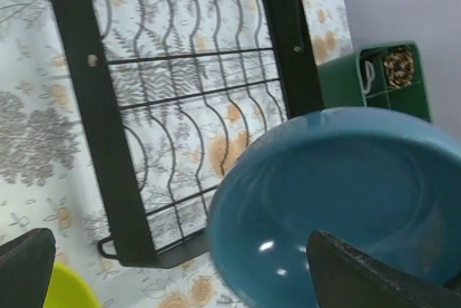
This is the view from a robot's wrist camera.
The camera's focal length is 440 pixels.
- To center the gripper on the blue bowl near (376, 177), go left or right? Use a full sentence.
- The blue bowl near (376, 177) lies to the gripper's right.
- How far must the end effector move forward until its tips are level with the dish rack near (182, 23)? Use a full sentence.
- Along where the gripper points, the separation between its tips and the dish rack near (182, 23) is 327 mm.
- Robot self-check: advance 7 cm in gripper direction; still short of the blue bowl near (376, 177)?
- nope
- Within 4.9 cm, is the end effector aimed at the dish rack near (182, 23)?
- nope
